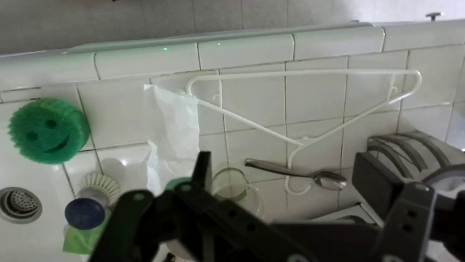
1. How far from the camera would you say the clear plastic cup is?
49.6 cm
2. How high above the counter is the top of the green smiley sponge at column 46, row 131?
4.0 cm
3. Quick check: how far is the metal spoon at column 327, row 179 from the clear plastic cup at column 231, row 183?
18.4 cm
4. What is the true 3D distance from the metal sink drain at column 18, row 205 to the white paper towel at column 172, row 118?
60.4 cm
